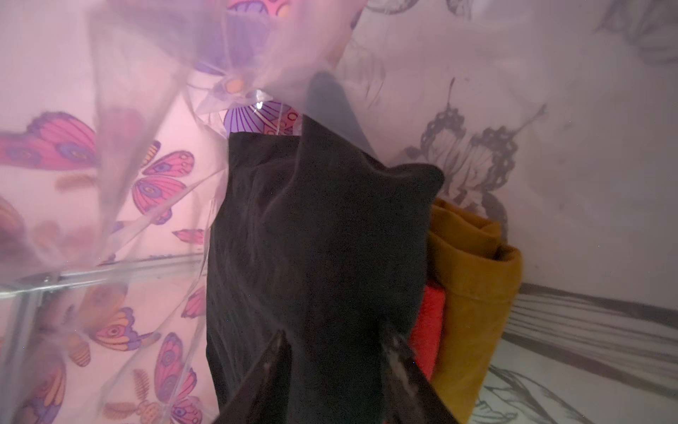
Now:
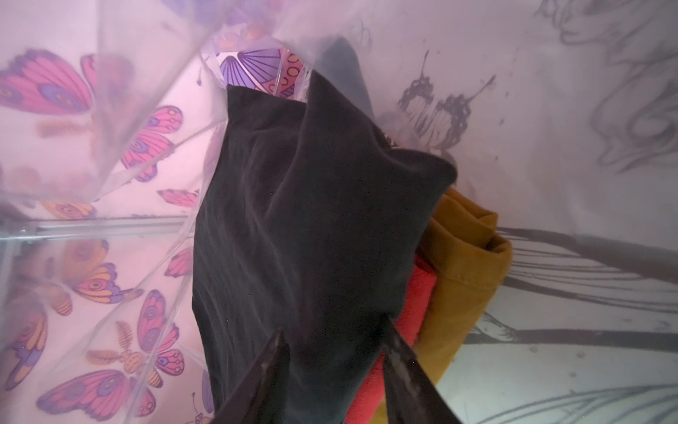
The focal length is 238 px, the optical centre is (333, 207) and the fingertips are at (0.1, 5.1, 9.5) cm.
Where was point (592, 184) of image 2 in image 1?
out of view
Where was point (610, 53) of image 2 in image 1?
out of view
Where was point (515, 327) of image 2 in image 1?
out of view
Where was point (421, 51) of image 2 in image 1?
[445, 79]
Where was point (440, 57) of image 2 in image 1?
[473, 86]
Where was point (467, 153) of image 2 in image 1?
[516, 193]
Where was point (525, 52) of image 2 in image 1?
[583, 73]
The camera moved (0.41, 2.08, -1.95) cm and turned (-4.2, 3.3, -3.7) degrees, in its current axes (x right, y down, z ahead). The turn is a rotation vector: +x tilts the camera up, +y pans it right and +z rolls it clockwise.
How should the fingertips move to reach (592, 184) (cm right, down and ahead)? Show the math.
Match in image 1: out of view, so can't triangulate
Depth by eye ≈ 9.5 cm
Right of the camera = (x - centre x) · depth / focal length = (592 - 333) · 9.5 / 238 = 10.3 cm
Down from the camera = (y - centre y) · depth / focal length = (184 - 207) · 9.5 / 238 = -0.9 cm
Offset = (right, down, depth) - fingertips = (10.3, -0.9, 9.5) - (0.1, 5.1, 9.5) = (10.2, -6.0, 0.0) cm
Is that point where the fingertips would close? no
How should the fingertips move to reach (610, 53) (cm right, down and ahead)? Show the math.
Match in image 1: out of view, so can't triangulate
Depth by eye ≈ 9.1 cm
Right of the camera ≈ 10.7 cm
Down from the camera ≈ -5.5 cm
Offset = (right, down, depth) - fingertips = (10.7, -5.5, 9.1) - (0.1, 5.1, 9.5) = (10.6, -10.6, -0.4) cm
Is that point where the fingertips would close? no
